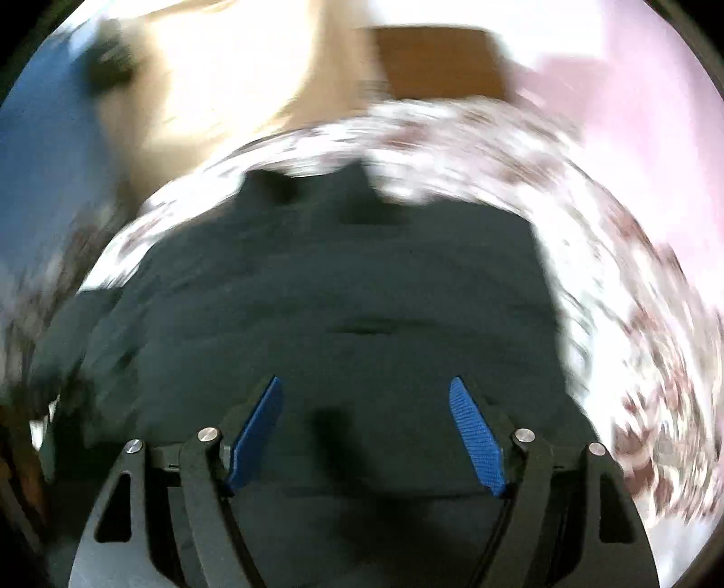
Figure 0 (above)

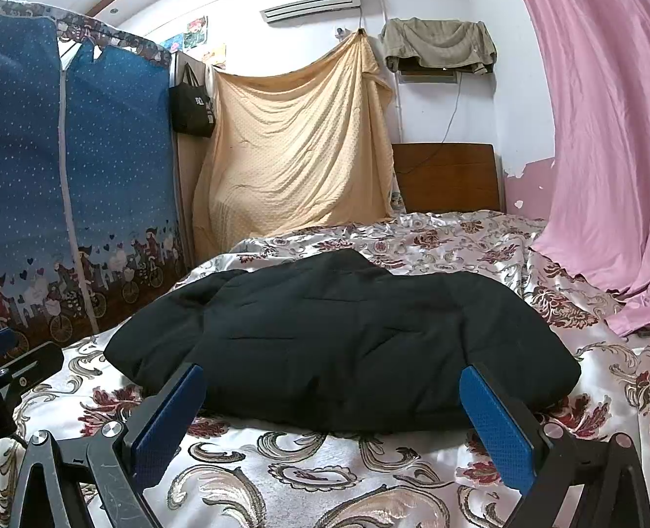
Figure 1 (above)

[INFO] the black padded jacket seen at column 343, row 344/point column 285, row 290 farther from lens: Point column 285, row 290.
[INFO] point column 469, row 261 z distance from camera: 84.1 centimeters.
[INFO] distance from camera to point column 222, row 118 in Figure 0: 83.6 centimeters.
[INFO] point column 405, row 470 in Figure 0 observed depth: 12.0 centimeters.
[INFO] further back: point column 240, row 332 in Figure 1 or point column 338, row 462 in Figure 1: Point column 240, row 332 in Figure 1.
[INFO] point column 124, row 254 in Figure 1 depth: 103.8 centimeters.
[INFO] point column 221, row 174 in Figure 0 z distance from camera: 61.7 centimeters.
